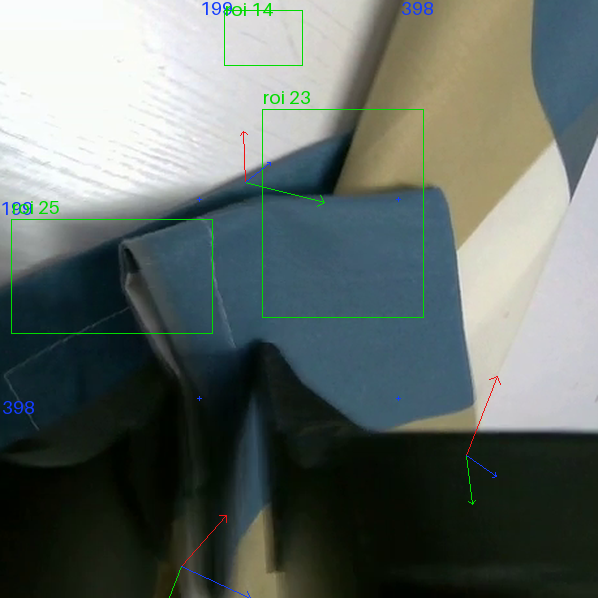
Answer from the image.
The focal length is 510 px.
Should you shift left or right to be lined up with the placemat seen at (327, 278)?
Easy: right.
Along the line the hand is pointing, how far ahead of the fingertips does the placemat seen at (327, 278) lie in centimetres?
1.3 cm or so.
